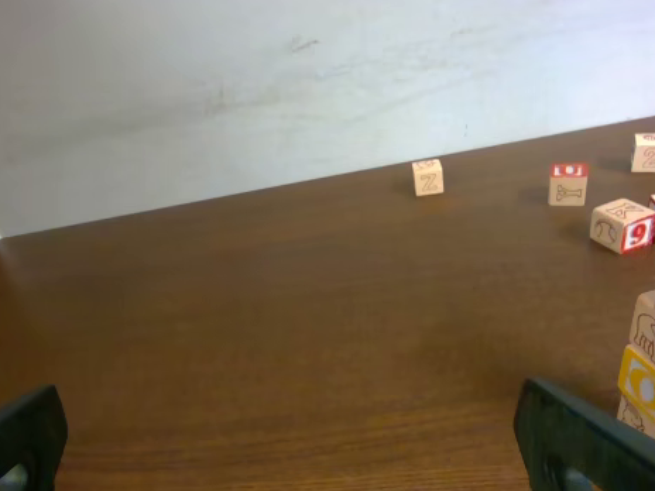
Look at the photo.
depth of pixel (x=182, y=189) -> It's about 63.2 cm away.
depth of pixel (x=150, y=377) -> It's about 35.3 cm away.
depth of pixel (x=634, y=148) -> It's about 47.7 cm away.
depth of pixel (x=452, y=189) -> It's about 52.4 cm away.
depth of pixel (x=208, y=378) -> It's about 34.0 cm away.
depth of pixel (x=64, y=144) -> It's about 59.7 cm away.
